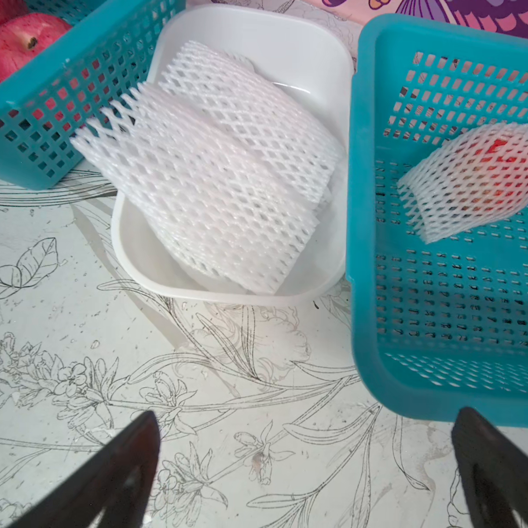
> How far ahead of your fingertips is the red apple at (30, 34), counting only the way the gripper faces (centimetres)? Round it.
20
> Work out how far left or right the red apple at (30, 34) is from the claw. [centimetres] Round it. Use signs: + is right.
-21
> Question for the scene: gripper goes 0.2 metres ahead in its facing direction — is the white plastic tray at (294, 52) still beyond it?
yes
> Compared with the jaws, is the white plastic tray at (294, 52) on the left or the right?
left
